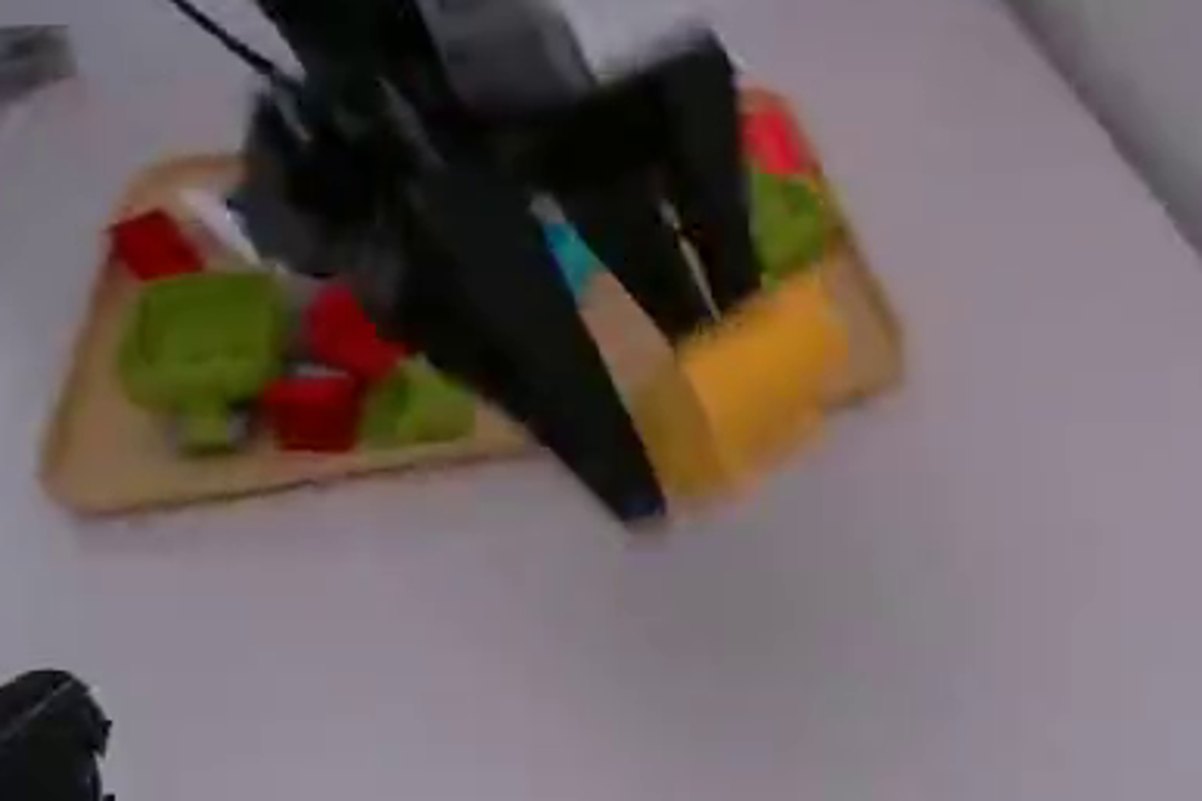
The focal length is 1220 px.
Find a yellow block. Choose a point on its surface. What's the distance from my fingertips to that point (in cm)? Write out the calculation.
Where the fingertips would meet: at (686, 734), depth ≈ 9.5 cm
Yellow block: at (740, 395), depth ≈ 21.0 cm
Forward = object depth - fingertip depth = 21.0 - 9.5 = 11.5 cm
Right of the fingertips ≈ 1.0 cm
Down from the fingertips ≈ -1.6 cm
Straight-line distance = √(forward² + right² + down²) = √(11.5² + 1.0² + (-1.6)²) = 11.7 cm
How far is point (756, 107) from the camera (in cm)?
72.3
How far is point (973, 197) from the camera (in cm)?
66.0
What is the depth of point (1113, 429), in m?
0.52
